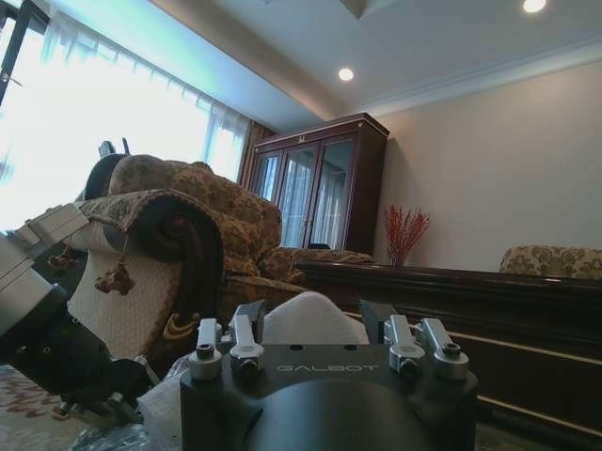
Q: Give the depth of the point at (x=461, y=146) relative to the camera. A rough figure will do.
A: 120 in.
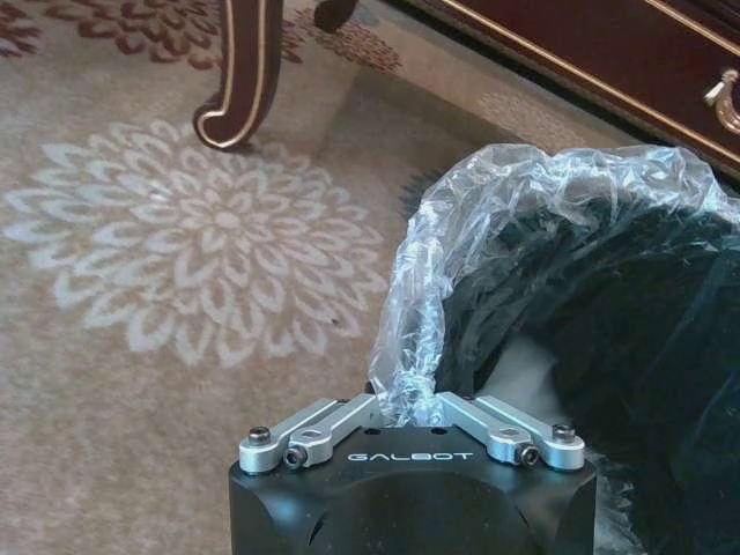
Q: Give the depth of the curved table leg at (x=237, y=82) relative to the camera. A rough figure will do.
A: 25 in.
